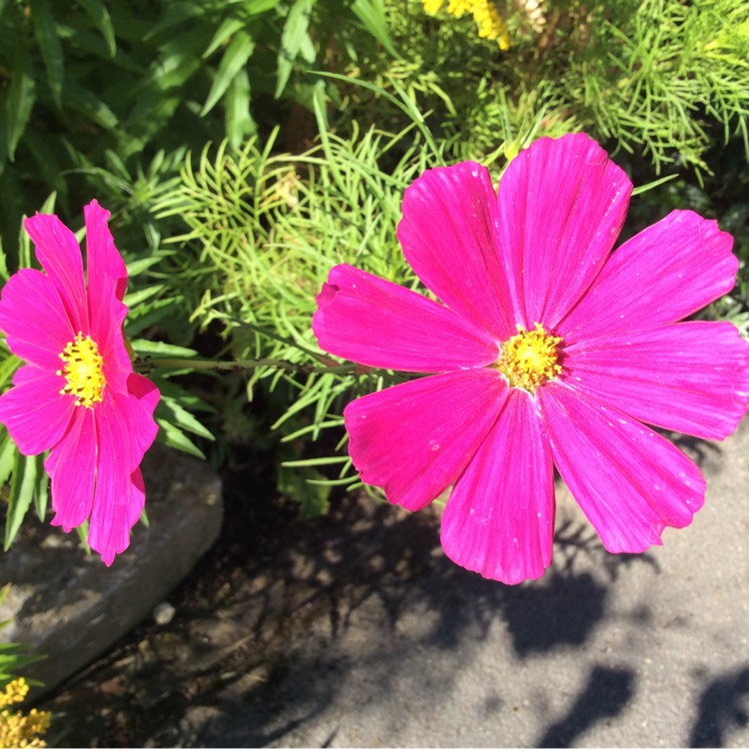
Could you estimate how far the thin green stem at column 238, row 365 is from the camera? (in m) 0.200 m.
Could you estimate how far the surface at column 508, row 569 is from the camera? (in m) 0.200 m.
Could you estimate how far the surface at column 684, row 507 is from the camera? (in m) 0.202 m.
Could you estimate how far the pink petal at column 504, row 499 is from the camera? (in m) 0.204 m.
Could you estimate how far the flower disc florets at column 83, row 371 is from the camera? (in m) 0.221 m.
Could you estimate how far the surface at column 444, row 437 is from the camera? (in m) 0.204 m.
